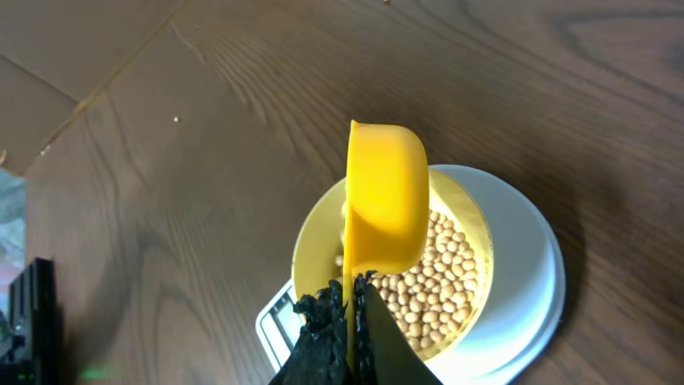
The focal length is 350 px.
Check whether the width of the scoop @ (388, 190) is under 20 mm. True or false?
False
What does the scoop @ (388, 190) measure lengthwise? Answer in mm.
Approx. 62 mm
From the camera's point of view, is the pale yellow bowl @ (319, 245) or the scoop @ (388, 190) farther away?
The pale yellow bowl
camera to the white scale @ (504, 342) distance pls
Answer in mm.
Approx. 190 mm
